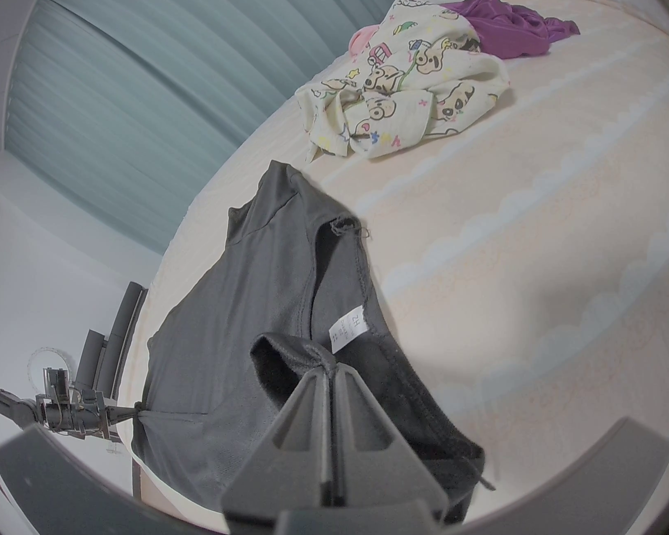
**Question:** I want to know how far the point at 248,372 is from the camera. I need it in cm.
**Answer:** The z-distance from the camera to the point at 248,372 is 16.8 centimeters.

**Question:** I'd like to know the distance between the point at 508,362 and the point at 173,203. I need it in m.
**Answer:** The point at 508,362 and the point at 173,203 are 2.293 meters apart.

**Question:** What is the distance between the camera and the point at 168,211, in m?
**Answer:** The estimated depth of the point at 168,211 from the camera is 1.675 meters.

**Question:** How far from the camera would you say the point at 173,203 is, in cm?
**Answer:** From the lens, the point at 173,203 is about 161.5 centimeters away.

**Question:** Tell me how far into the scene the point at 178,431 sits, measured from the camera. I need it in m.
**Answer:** In this image, the depth of the point at 178,431 is roughly 0.195 meters.

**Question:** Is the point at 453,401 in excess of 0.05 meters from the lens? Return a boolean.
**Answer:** True

